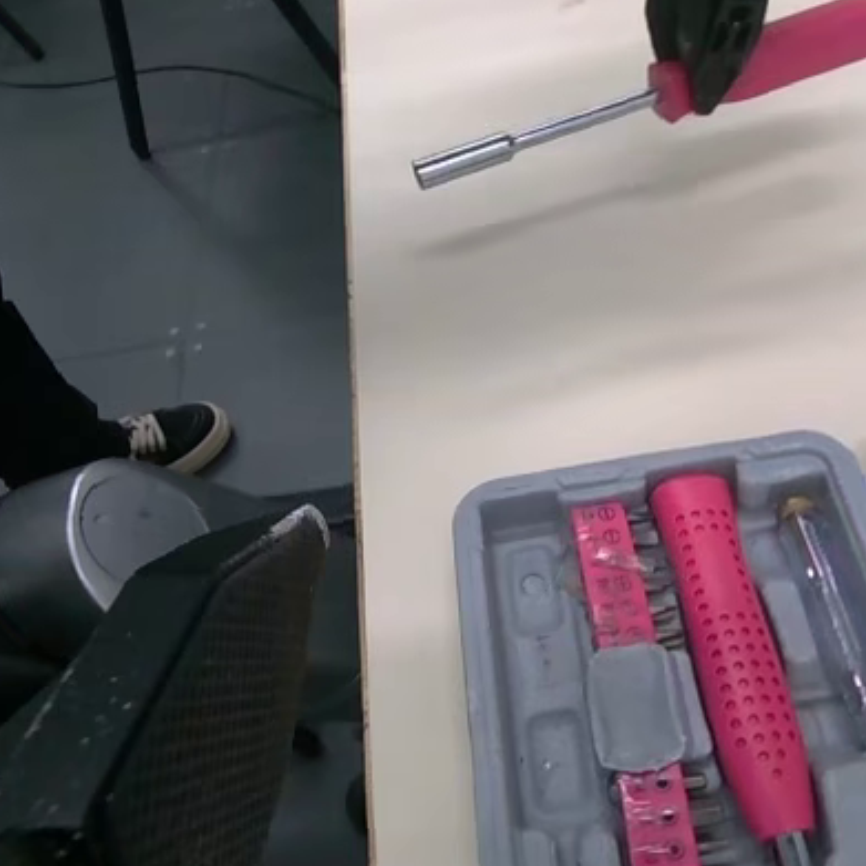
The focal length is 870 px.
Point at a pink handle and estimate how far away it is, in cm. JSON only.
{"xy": [749, 712], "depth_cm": 21.6}
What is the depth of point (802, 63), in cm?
31.0
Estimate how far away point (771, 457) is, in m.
0.255
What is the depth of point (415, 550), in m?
0.274
